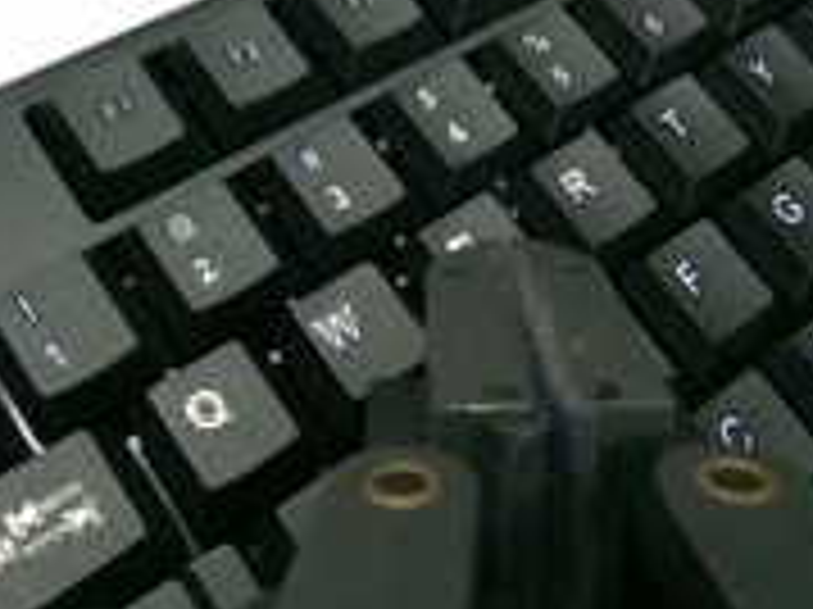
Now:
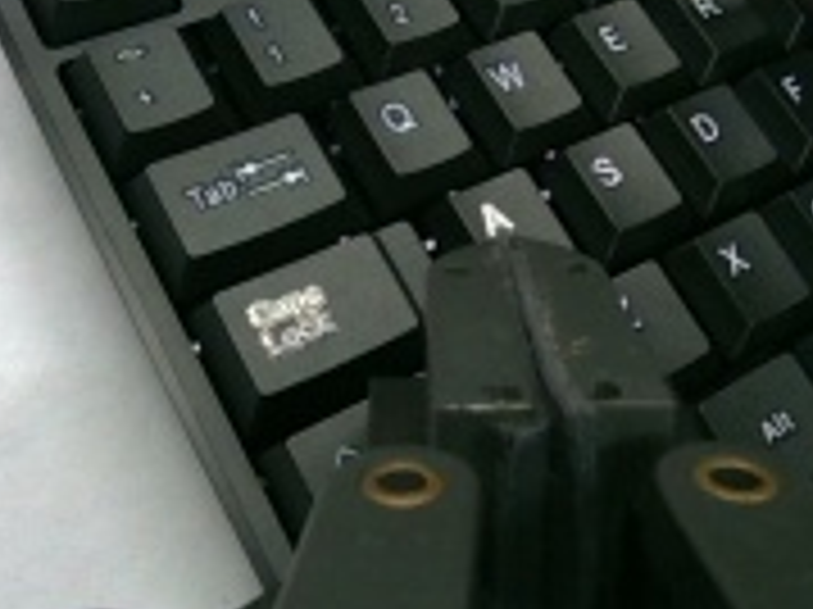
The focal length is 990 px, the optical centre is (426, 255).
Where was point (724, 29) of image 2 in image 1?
[602, 213]
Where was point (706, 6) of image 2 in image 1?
[578, 186]
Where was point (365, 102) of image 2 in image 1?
[166, 397]
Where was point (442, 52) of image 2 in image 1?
[259, 311]
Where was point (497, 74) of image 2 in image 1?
[326, 328]
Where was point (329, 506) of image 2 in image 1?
on the gripper
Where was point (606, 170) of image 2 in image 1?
hidden
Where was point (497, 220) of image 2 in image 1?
hidden
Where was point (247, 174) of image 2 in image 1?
[23, 524]
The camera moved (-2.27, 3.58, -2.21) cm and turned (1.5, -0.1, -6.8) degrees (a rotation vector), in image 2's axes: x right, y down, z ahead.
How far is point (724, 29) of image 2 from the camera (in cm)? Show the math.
In image 1: (602, 213)
Lens distortion: small
Without the rotation = (602, 213) rotated by (-1.5, 0.1, 6.8) degrees = (606, 260)
Shift in y = 260 - 29 = 231 px
Pixels from centre = 260 - 255 = 5 px
Depth = (focal length * move down - pixels from centre * move ahead) / shift = (990 * 3.58 - 5 * (-2.21)) / 231 = (3544.2 - (-11.05)) / 231 = 3555.25 / 231 = 15.4 cm
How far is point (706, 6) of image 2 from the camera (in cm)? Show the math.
In image 1: (578, 186)
Lens distortion: small
Without the rotation = (578, 186) rotated by (-1.5, 0.1, 6.8) degrees = (585, 230)
Shift in y = 230 - 6 = 224 px
Pixels from centre = 230 - 255 = -25 px
Depth = (focal length * move down - pixels from centre * move ahead) / shift = (990 * 3.58 - (-25) * (-2.21)) / 224 = (3544.2 - 55.25) / 224 = 3488.95 / 224 = 15.6 cm
